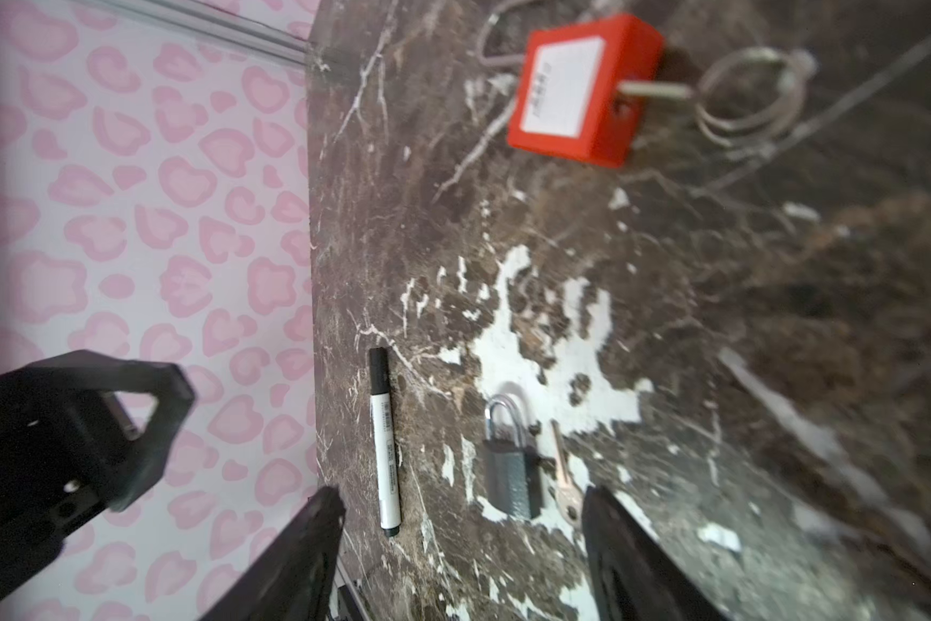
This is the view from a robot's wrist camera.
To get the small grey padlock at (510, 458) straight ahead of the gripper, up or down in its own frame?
Down.

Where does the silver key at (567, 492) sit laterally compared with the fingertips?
Right: 47 mm.

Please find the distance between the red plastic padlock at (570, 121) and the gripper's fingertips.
~118 mm.

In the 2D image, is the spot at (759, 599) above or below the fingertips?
Below.

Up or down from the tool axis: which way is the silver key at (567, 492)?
Down.

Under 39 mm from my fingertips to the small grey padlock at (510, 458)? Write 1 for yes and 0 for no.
0

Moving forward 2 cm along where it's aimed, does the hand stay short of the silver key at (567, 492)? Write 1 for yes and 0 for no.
1

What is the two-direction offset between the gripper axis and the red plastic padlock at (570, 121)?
Right: 40 mm / up: 83 mm.

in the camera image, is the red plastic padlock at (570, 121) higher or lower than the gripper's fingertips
Higher.

